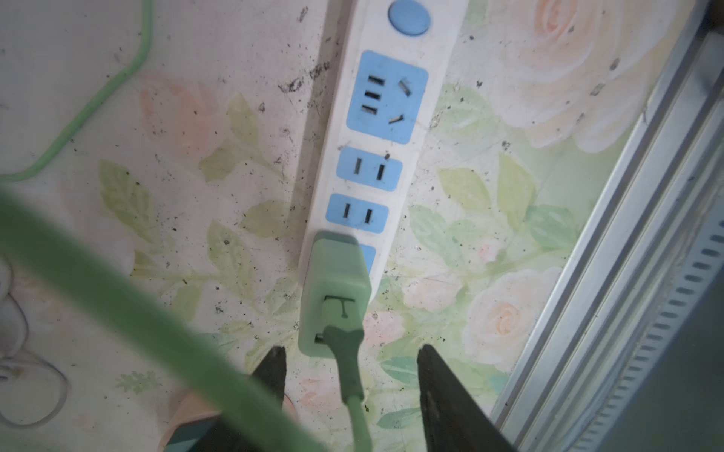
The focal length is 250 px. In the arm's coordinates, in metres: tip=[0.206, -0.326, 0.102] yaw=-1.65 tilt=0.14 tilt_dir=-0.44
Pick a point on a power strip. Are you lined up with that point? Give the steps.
Power strip: at (403, 33)
Going straight down, the gripper lands at: (354, 362)
Gap right in the image ≈ 0.027 m
Gap up in the image ≈ 0.115 m
Image right, in the arm's axes = (cos(yaw), sin(yaw)) = (cos(-1.65), sin(-1.65)) = (-0.079, -0.997)
Image up, in the arm's axes = (-sin(yaw), cos(yaw)) = (0.997, -0.079)
Move = gap right × image right + gap up × image up = 0.027 × (-0.079, -0.997) + 0.115 × (0.997, -0.079) = (0.113, -0.036) m
New position = tip + move = (0.206, -0.326) + (0.113, -0.036) = (0.319, -0.362) m
Distance to move = √(0.113² + (-0.036)²) = 0.119 m
Lined up (within 0.02 m)? 0.119 ≥ 0.02, so no
